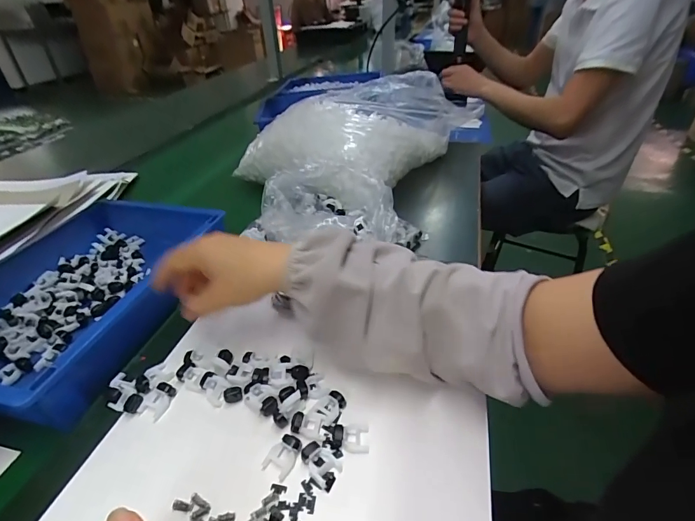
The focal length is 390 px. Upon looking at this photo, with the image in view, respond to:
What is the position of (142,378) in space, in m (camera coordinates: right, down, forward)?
(-0.190, 0.110, 0.359)

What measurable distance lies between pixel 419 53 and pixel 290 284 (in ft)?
4.61

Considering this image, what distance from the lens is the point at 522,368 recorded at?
305 millimetres

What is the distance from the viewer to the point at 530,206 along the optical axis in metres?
1.05

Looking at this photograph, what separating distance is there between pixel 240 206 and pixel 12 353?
0.55 m

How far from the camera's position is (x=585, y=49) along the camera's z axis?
31.99 inches

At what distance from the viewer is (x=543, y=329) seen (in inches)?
11.47

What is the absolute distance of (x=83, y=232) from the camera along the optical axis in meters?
0.55

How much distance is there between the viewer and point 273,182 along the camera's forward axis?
0.49 m

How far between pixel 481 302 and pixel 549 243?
126.9 cm

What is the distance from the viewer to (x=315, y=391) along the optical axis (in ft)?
1.16

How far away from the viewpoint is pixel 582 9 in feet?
2.81

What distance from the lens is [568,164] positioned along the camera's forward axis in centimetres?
100.7

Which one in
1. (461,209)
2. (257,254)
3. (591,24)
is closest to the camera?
(257,254)

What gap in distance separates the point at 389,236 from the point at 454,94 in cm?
80.8

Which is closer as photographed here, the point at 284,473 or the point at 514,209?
the point at 284,473

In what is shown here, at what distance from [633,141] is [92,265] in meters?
1.14

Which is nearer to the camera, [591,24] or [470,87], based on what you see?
[591,24]

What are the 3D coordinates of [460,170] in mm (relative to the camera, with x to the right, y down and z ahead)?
(223, -178, 766)

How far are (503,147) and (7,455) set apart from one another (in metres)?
1.26

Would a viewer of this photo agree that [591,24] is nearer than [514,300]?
No

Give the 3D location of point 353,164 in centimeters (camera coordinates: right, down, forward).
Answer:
(0.9, -13.3, 53.9)

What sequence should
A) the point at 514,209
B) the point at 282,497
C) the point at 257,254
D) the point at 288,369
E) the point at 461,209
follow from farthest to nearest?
the point at 514,209, the point at 461,209, the point at 288,369, the point at 257,254, the point at 282,497
